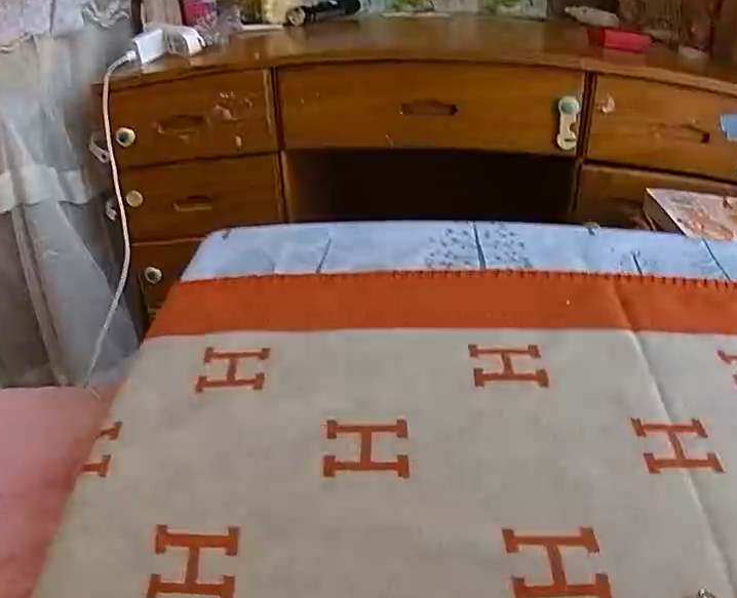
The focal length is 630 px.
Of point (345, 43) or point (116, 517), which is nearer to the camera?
point (116, 517)

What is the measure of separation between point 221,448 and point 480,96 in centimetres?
79.2

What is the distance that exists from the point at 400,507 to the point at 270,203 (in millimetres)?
888

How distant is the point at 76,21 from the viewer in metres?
1.06

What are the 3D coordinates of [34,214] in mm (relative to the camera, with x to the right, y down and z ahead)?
(-618, -191, 1059)

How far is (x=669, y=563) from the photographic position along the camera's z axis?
251 millimetres

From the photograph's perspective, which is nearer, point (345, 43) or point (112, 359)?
point (345, 43)

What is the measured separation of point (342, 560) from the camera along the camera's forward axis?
0.27 m

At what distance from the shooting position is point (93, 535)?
0.966 feet

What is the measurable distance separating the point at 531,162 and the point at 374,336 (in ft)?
2.45

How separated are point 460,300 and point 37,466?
0.41 meters

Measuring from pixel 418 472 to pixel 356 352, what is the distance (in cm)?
10.9

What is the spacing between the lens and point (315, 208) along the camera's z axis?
45.99 inches

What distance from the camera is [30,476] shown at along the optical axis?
512mm

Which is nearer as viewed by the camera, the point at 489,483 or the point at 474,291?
the point at 489,483

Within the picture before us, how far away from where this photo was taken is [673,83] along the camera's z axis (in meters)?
0.89

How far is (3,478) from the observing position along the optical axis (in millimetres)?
513

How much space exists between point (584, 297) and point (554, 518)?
0.671 ft

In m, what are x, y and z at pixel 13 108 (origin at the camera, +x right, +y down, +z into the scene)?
(-0.645, -0.386, 0.992)

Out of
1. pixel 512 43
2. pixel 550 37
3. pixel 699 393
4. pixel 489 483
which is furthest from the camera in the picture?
pixel 550 37

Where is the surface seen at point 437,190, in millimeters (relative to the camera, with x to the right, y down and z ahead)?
(118, -198, 1125)

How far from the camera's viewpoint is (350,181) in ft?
3.79

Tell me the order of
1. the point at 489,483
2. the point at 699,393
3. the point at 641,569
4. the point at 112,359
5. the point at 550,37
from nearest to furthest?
the point at 641,569 < the point at 489,483 < the point at 699,393 < the point at 550,37 < the point at 112,359
